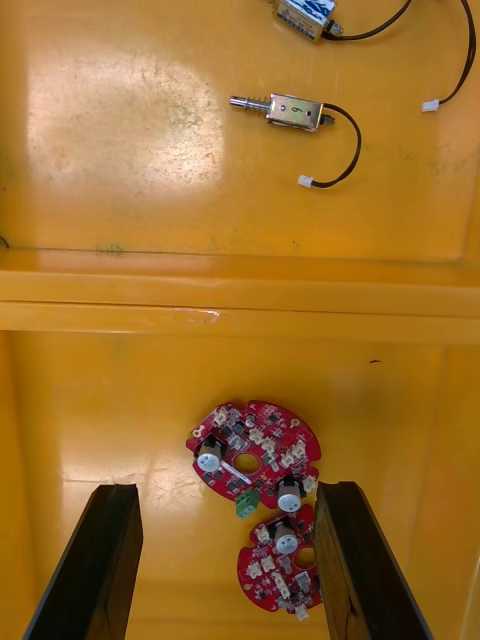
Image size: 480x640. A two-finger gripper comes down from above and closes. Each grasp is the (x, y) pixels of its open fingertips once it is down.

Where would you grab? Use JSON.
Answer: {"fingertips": [[265, 143], [281, 77]]}

